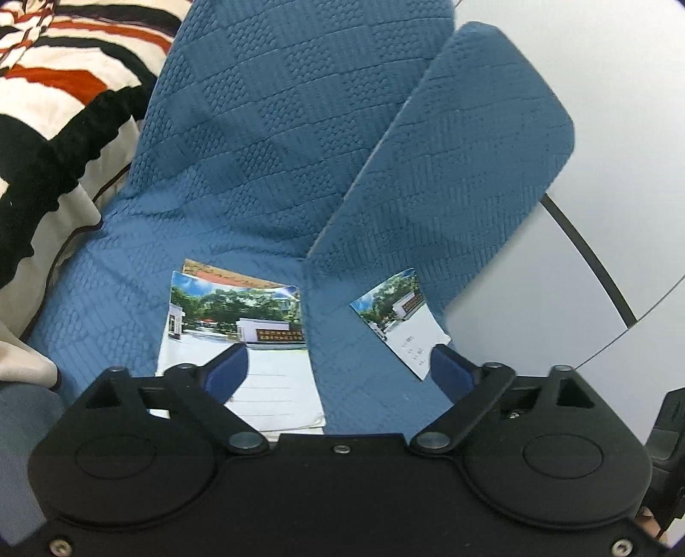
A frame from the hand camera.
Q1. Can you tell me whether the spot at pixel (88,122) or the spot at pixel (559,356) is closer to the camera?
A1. Should be the spot at pixel (88,122).

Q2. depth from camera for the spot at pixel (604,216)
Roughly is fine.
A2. The depth is 50 cm.

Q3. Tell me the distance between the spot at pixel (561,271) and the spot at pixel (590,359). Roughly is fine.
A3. 20 cm or so.

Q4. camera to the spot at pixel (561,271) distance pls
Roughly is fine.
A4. 58 cm.

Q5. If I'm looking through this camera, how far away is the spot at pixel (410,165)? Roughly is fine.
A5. It's roughly 47 cm from the lens.

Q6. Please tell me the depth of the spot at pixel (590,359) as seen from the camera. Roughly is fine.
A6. Estimated at 48 cm.

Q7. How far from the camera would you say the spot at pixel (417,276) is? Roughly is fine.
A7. It's 67 cm away.

